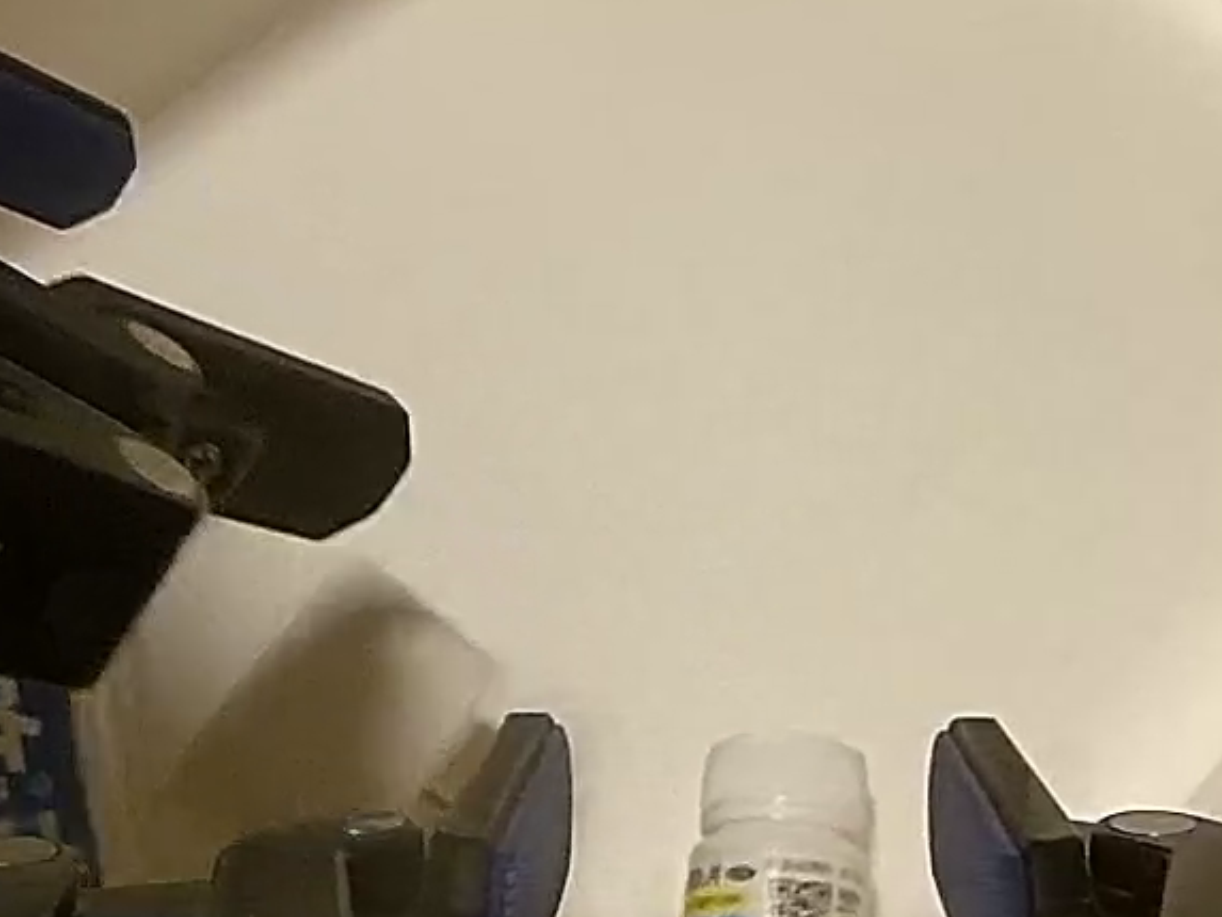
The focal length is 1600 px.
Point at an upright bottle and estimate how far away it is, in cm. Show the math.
Position in the image: (779, 905)
Edges: (681, 897), (876, 910)
Size in the image = √((876 − 681)² + (910 − 897)²) = 195 px
Real size ≈ 2.9 cm
Depth = focal length × real size ÷ size in the image = 1600 × 2.9 ÷ 195 = 23.8 cm
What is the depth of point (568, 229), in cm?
30.7
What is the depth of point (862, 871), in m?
0.233
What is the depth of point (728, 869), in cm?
22.5
